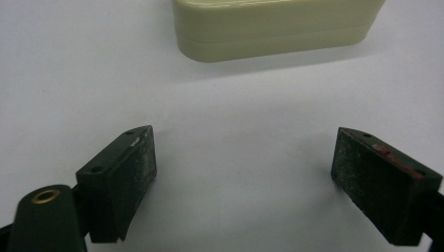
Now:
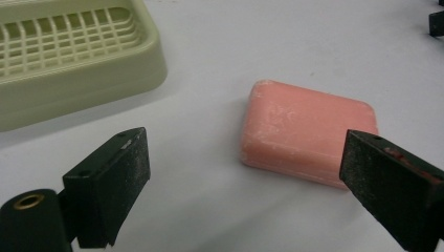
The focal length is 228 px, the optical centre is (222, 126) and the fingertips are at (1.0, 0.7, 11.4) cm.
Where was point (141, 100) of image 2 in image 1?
[339, 54]
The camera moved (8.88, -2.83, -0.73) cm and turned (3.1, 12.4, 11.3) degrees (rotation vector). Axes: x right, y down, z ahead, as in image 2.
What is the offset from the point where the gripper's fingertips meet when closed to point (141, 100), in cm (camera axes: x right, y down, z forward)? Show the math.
Same point in image 1: (339, 54)
Lens distortion: small
Corrected for the turn = (339, 54) rotated by (-3.1, -12.4, -11.3) degrees = (268, 57)
Shift in x = 268 - 141 = 127 px
Pixels from centre = 268 - 222 = 46 px
Depth = (focal length * move right - pixels from centre * move ahead) / shift = (228 * 8.88 - 46 * (-0.73)) / 127 = (2024.64 - (-33.58)) / 127 = 2058.22 / 127 = 16.2 cm
Right of the camera = (x - centre x) * depth / focal length = (141 - 222) * 16.2 / 228 = -5.8 cm
Down from the camera = (y - centre y) * depth / focal length = (100 - 126) * 16.2 / 228 = -1.8 cm
Offset = (right, down, depth) - fingertips = (-5.8, -1.8, 16.2) - (1.0, 0.7, 11.4) = (-6.8, -2.5, 4.8) cm
Would closing now pinch that exact spot? no
